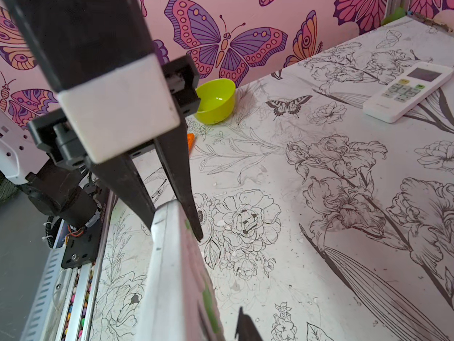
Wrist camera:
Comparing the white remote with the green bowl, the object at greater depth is the green bowl.
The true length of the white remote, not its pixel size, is 13.6cm.
